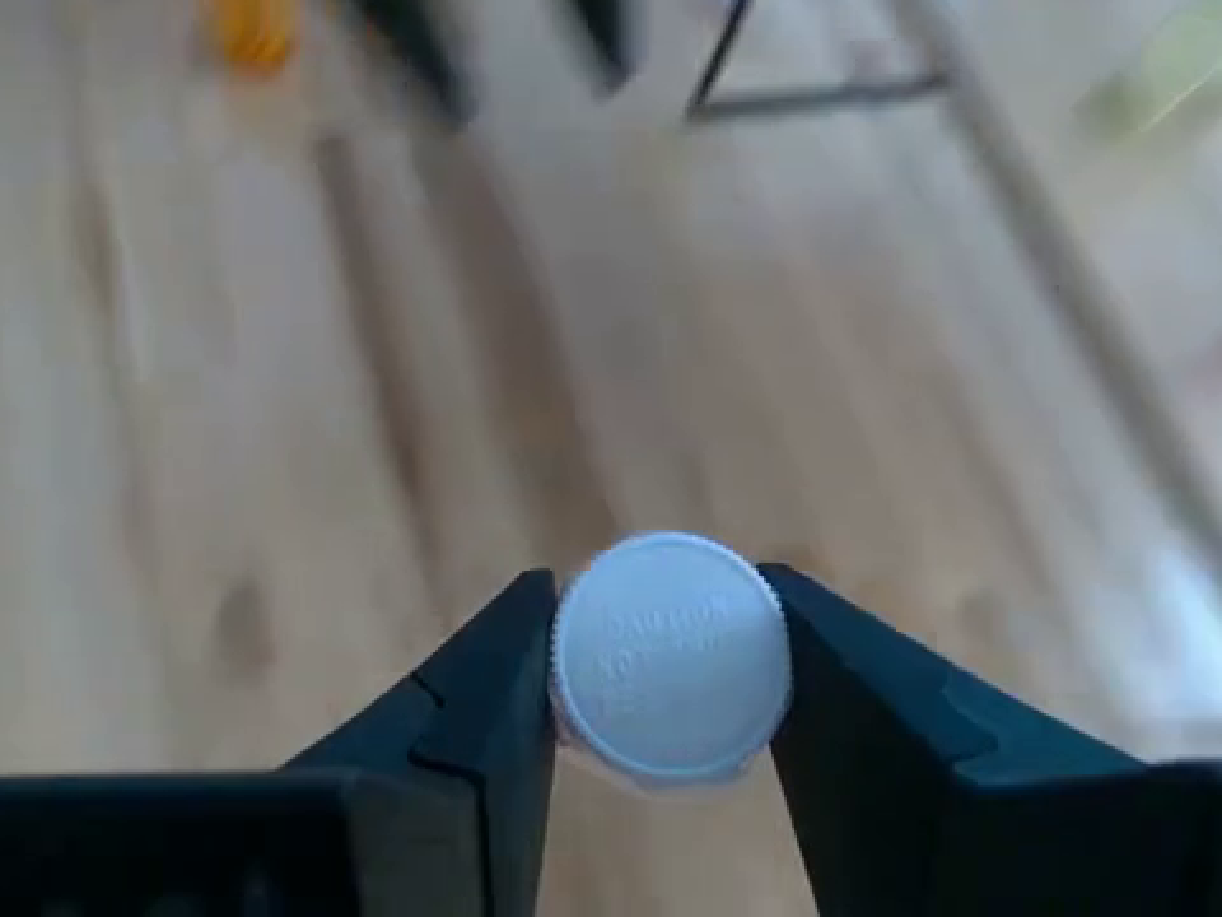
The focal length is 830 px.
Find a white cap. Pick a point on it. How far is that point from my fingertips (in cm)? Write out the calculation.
Where the fingertips would meet: at (667, 603), depth ≈ 10.9 cm
White cap: at (668, 625), depth ≈ 9.1 cm
Ahead = object depth − fingertip depth = 9.1 − 10.9 = -1.8 cm
Right of the fingertips ≈ -0.2 cm
Down from the fingertips ≈ -0.1 cm
Straight-line distance = √(ahead² + right² + down²) = √((-1.8)² + (-0.2)² + (-0.1)²) = 1.8 cm
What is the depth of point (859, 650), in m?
0.079
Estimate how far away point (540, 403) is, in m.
0.360
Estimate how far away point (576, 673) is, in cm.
8.9
